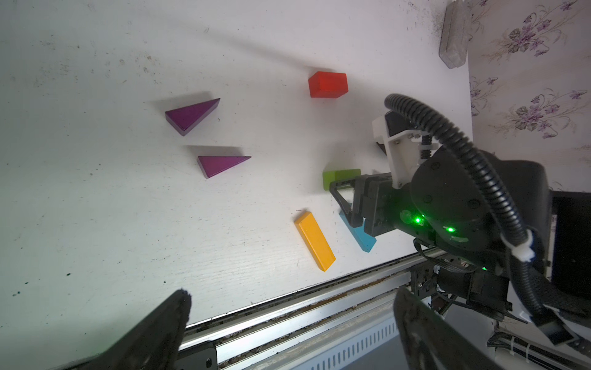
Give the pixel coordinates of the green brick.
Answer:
[340,176]

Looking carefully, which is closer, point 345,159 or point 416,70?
point 345,159

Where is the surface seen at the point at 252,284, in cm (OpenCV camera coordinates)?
(-5.6, 13.5, 29.3)

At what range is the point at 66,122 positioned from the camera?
209mm

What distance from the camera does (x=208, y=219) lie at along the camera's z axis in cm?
26.9

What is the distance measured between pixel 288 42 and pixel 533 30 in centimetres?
73.5

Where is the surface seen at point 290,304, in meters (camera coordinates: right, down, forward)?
(-0.003, 0.176, 0.321)

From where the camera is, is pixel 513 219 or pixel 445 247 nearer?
pixel 513 219

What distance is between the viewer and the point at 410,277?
0.460 m

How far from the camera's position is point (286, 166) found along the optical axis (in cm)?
32.4

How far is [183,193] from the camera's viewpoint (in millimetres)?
257

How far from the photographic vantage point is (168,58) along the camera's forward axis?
25.4cm

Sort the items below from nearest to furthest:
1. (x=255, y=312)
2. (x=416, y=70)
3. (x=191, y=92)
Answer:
(x=191, y=92)
(x=255, y=312)
(x=416, y=70)

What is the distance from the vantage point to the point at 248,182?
0.968 ft

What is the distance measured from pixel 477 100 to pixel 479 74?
0.258 feet

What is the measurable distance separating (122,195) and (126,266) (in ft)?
0.242

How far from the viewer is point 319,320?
351 millimetres

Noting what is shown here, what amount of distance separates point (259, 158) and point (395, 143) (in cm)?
18.1
